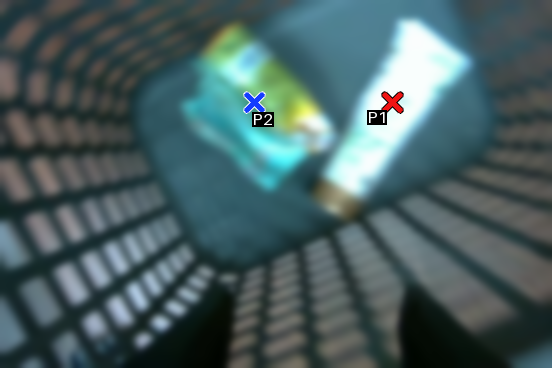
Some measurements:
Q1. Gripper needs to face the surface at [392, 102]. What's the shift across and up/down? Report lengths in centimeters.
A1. right by 8.2 cm, up by 0.1 cm

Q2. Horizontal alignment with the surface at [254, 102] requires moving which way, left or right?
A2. left

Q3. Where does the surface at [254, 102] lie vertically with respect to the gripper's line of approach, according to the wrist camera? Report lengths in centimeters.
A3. up by 0.8 cm

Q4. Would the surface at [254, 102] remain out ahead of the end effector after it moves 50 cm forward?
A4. no

